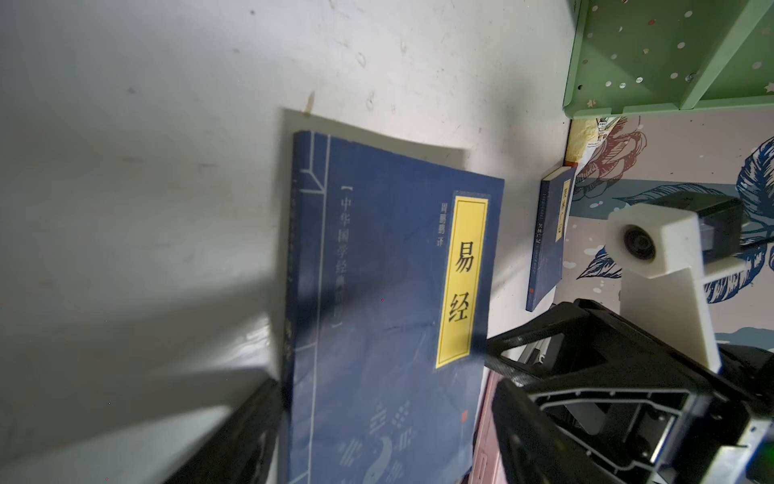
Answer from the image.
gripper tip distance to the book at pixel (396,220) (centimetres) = 6.0
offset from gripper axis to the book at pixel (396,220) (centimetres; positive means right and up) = [0.6, 4.2]
